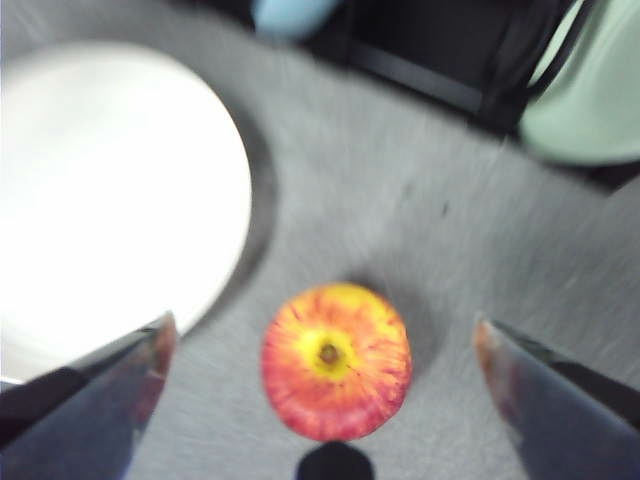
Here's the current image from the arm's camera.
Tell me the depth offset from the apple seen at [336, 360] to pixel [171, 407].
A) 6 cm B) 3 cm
A)
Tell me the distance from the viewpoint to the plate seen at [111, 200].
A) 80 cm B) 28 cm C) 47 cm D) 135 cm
B)
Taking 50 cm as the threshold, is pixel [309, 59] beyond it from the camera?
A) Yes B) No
B)
